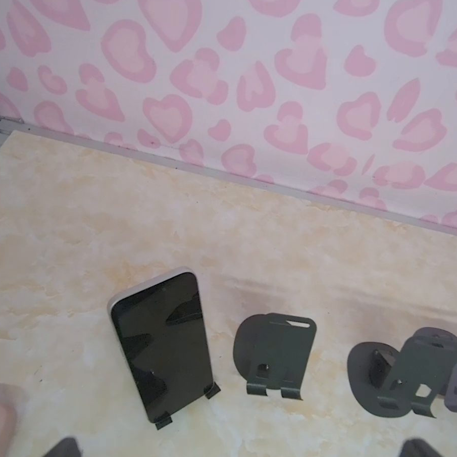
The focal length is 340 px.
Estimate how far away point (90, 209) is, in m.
0.461
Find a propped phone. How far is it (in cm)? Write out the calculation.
Location: (155, 311)
Opposite edges: (128, 363), (205, 334)
Size in pixels = √((205 - 128)² + (363 - 334)²) = 82 px
True size ≈ 6.9 cm
Depth = focal length · true size / size in pixels = 340 · 6.9 / 82 = 28.6 cm
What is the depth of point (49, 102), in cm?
51.4
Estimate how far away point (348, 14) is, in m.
0.372
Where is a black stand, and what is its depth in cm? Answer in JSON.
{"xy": [273, 339], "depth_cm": 33.4}
